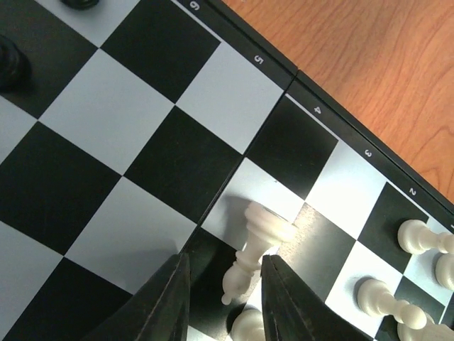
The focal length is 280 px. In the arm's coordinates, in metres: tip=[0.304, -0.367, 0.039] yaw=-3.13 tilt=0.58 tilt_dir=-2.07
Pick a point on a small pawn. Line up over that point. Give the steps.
Small pawn: pixel (377, 302)
Going straight down, the gripper lands at: (219, 265)
Offset right in the image: about 0.066 m
Offset up in the image: about -0.019 m
Image right, in the arm's axes = (cos(yaw), sin(yaw)) = (cos(-3.13), sin(-3.13)) = (-1.000, -0.012)
Image up, in the arm's axes = (-sin(yaw), cos(yaw)) = (0.012, -1.000)
Move = offset right * image right + offset up * image up = 0.066 * (-1.000, -0.012) + (-0.019) * (0.012, -1.000) = (-0.066, 0.018) m
Target = tip + move = (0.304, -0.367) + (-0.066, 0.018) = (0.238, -0.349) m
Distance to move = sqrt((-0.066)^2 + 0.018^2) = 0.068 m
Lined up to begin with (within 0.02 m)? 0.068 >= 0.02, so no
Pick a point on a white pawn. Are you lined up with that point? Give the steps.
White pawn: pixel (268, 229)
Going straight down, the gripper lands at: (219, 265)
Offset right in the image: about 0.013 m
Offset up in the image: about 0.015 m
Image right, in the arm's axes = (cos(yaw), sin(yaw)) = (cos(-3.13), sin(-3.13)) = (-1.000, -0.012)
Image up, in the arm's axes = (-sin(yaw), cos(yaw)) = (0.012, -1.000)
Move = offset right * image right + offset up * image up = 0.013 * (-1.000, -0.012) + 0.015 * (0.012, -1.000) = (-0.013, -0.015) m
Target = tip + move = (0.304, -0.367) + (-0.013, -0.015) = (0.291, -0.382) m
Distance to move = sqrt((-0.013)^2 + (-0.015)^2) = 0.01985 m
Lined up (within 0.02 m)? 0.01985 < 0.02, so yes
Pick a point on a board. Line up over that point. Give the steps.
Board: pixel (159, 117)
Going straight down, the gripper lands at: (219, 265)
Offset right in the image: about -0.022 m
Offset up in the image: about 0.054 m
Image right, in the arm's axes = (cos(yaw), sin(yaw)) = (cos(-3.13), sin(-3.13)) = (-1.000, -0.012)
Image up, in the arm's axes = (-sin(yaw), cos(yaw)) = (0.012, -1.000)
Move = offset right * image right + offset up * image up = -0.022 * (-1.000, -0.012) + 0.054 * (0.012, -1.000) = (0.023, -0.054) m
Target = tip + move = (0.304, -0.367) + (0.023, -0.054) = (0.327, -0.421) m
Distance to move = sqrt(0.023^2 + (-0.054)^2) = 0.059 m
Lined up to begin with (within 0.02 m)? 0.059 >= 0.02, so no
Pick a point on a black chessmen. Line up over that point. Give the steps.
Black chessmen: pixel (15, 67)
Going straight down, the gripper lands at: (219, 265)
Offset right in the image: about -0.066 m
Offset up in the image: about 0.066 m
Image right, in the arm's axes = (cos(yaw), sin(yaw)) = (cos(-3.13), sin(-3.13)) = (-1.000, -0.012)
Image up, in the arm's axes = (-sin(yaw), cos(yaw)) = (0.012, -1.000)
Move = offset right * image right + offset up * image up = -0.066 * (-1.000, -0.012) + 0.066 * (0.012, -1.000) = (0.067, -0.065) m
Target = tip + move = (0.304, -0.367) + (0.067, -0.065) = (0.371, -0.432) m
Distance to move = sqrt(0.067^2 + (-0.065)^2) = 0.093 m
Lined up to begin with (within 0.02 m)? 0.093 >= 0.02, so no
